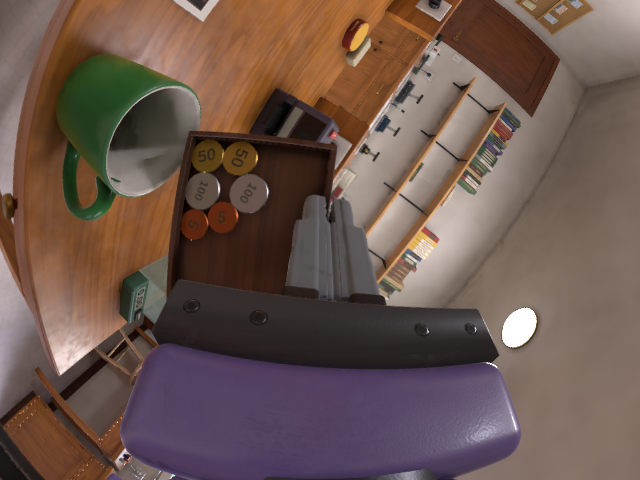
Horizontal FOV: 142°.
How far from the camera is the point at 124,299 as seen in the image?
1.053 ft

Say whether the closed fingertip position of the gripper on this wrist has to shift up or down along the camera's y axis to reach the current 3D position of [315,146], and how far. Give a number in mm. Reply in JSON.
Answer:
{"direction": "up", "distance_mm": 45}

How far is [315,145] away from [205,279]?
0.367 ft

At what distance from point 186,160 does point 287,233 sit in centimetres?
8.3

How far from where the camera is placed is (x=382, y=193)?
2.379 meters

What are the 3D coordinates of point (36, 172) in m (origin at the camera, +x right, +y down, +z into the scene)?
(-0.220, -0.052, 0.107)

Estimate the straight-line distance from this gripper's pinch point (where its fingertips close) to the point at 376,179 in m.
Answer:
2.329

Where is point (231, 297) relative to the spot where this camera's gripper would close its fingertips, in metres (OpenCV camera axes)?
(-0.026, 0.028, -0.089)

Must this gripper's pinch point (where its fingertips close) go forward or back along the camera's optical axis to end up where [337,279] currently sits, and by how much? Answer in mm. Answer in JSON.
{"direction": "back", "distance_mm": 62}

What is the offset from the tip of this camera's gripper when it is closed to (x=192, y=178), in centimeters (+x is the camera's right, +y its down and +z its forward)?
(-8.7, -2.7, 0.0)

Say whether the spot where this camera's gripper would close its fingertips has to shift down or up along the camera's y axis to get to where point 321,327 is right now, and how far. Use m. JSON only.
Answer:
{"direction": "down", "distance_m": 0.035}

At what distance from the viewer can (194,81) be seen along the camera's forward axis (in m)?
0.225

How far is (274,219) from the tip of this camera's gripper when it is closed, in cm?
3.2

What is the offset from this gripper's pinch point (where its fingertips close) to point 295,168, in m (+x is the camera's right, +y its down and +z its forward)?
(-0.019, -0.032, 0.007)

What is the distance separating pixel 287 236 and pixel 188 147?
8.9cm

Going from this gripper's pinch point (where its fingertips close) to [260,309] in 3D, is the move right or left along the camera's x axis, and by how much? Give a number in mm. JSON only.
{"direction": "left", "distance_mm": 18}

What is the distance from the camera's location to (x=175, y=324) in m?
0.053

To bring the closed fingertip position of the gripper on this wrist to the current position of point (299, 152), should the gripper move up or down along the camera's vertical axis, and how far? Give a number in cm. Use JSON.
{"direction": "up", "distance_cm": 4.3}

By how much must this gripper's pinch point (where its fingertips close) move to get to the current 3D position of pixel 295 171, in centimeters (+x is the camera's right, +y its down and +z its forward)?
(-1.9, -3.0, 0.7)

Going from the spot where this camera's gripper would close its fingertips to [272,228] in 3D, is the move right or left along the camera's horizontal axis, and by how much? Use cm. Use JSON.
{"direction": "left", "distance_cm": 3.3}
